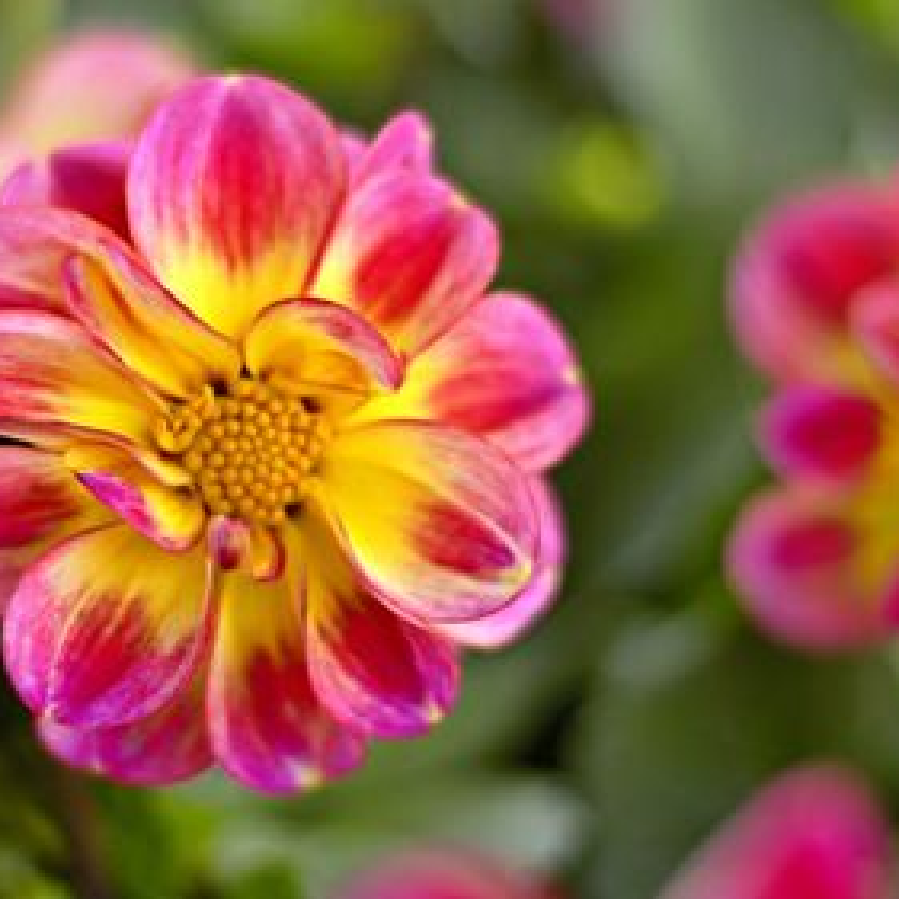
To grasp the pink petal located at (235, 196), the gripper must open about 0.9 inches.
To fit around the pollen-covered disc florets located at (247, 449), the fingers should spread 0.7 inches.
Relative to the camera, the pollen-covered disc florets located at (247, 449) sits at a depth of 13.8 inches.
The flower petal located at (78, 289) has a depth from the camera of 13.2 inches.
